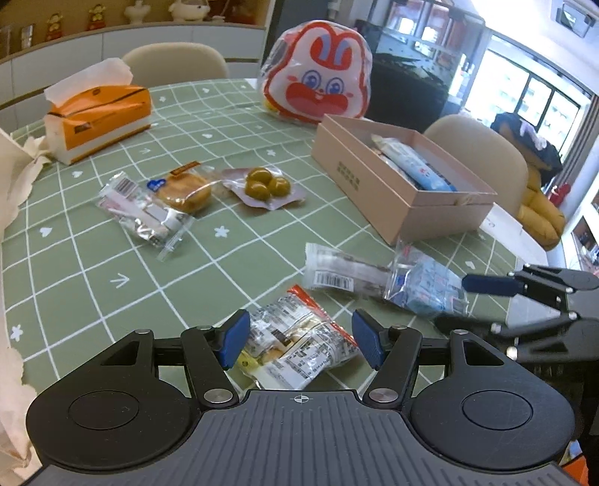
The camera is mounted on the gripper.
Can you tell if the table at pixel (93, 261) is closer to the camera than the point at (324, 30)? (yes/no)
Yes.
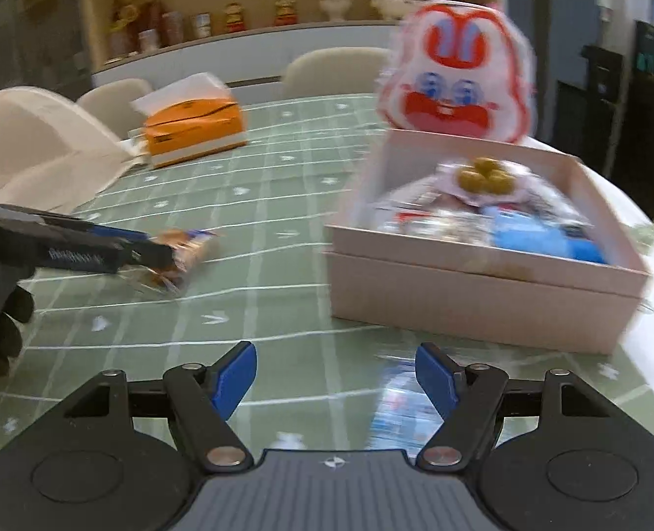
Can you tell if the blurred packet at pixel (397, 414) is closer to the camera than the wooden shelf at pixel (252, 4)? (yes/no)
Yes.
